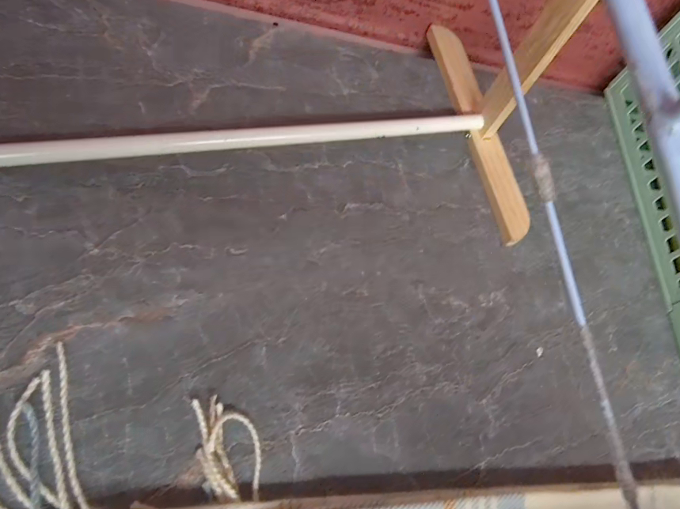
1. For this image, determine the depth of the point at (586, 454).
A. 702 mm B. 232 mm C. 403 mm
C.
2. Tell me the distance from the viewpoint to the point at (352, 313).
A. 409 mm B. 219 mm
A.
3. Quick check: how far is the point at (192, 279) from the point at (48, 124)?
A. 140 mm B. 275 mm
A.
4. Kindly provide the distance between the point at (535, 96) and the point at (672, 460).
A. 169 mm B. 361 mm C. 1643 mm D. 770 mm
B.
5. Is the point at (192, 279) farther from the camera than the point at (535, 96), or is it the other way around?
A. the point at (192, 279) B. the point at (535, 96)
B.
